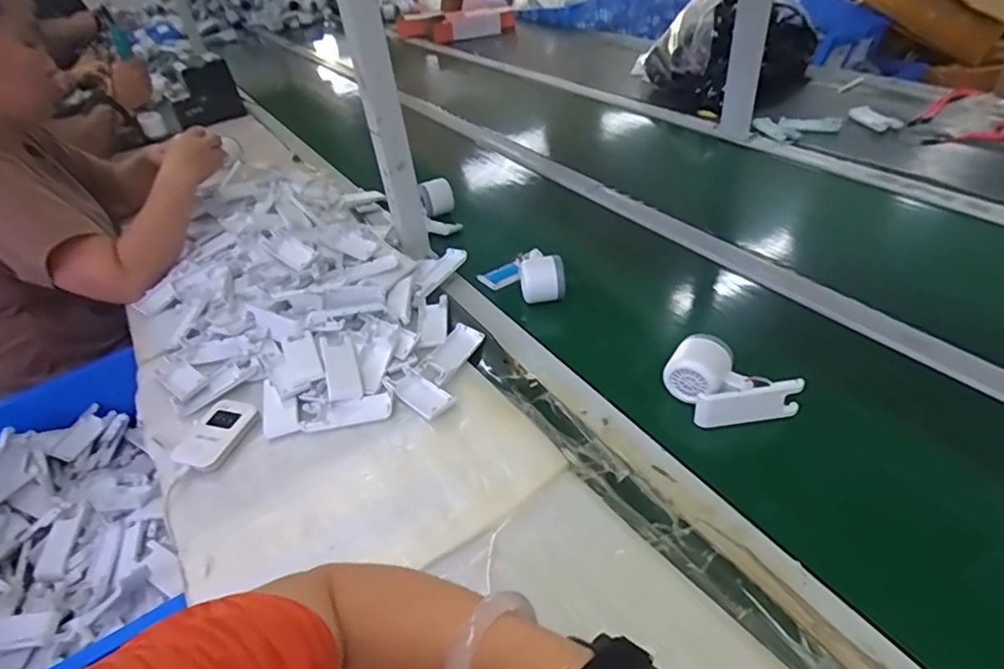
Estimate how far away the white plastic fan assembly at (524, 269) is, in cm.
79.0
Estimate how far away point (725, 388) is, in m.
0.56
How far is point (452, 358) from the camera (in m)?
0.68
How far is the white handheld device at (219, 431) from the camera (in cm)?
63.8
